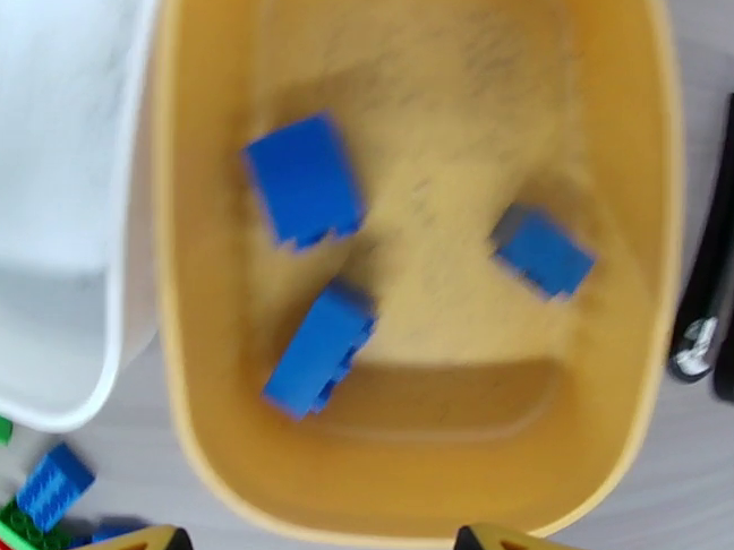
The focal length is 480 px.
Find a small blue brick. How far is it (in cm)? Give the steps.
Position in the image: (307, 188)
Edge pixels: (286, 127), (324, 236)
Size in the image = sqrt((324 - 286)**2 + (236 - 127)**2) = 115 px
Real size ~ 4.0 cm
Depth = focal length * real size / size in the image = 480 * 4.0 / 115 = 16.7 cm
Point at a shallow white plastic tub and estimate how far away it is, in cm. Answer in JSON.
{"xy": [24, 276], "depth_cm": 21.8}
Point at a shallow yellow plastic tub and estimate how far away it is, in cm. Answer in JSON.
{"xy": [480, 89], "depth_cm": 16.9}
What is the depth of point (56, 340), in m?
0.219
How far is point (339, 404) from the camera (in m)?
0.211
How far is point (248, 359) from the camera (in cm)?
20.0
